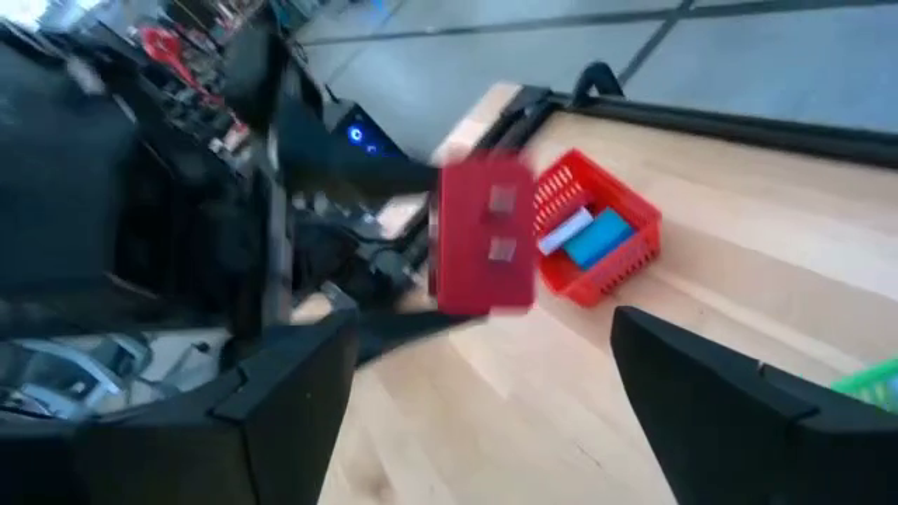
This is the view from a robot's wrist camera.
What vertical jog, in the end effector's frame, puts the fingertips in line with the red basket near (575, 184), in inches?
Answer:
The gripper's vertical error to the red basket near (575, 184), expressed in its own frame, is 2.2 in down.
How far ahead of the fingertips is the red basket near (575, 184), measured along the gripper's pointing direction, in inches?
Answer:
15.9 in more.
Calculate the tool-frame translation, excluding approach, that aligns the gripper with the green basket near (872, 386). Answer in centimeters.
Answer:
To center the green basket near (872, 386) on the tool axis, the gripper moves 21.8 cm right and 9.9 cm down.
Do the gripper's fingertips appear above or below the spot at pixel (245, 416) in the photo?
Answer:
In the photo, the gripper's fingertips are above the spot at pixel (245, 416).
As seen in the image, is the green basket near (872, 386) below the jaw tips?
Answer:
Yes.
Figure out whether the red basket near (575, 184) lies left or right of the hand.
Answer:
Hmm, right.
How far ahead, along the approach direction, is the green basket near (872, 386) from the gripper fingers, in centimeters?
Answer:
10.7 cm ahead.
